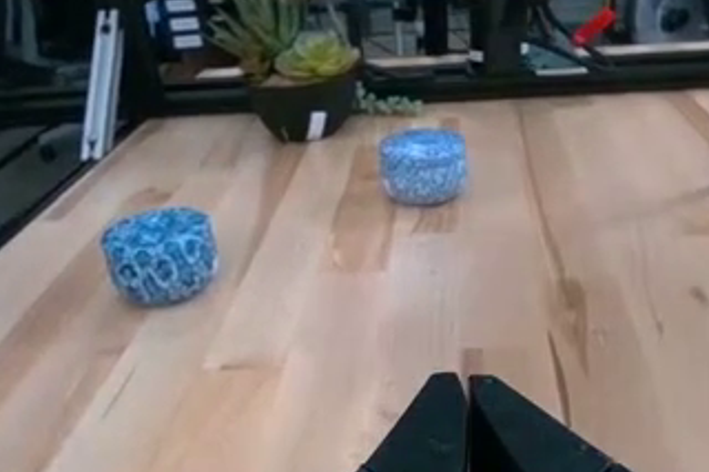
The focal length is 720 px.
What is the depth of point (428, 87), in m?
0.709
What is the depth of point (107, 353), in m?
0.376
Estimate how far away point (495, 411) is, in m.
0.091
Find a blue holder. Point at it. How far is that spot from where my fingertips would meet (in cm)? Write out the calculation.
Where the fingertips would meet: at (479, 415), depth ≈ 10.9 cm
Blue holder: at (158, 242), depth ≈ 39.8 cm
Ahead = object depth - fingertip depth = 39.8 - 10.9 = 28.9 cm
Right of the fingertips ≈ -14.9 cm
Down from the fingertips ≈ -4.6 cm
Straight-line distance = √(ahead² + right² + down²) = √(28.9² + (-14.9)² + (-4.6)²) = 32.8 cm
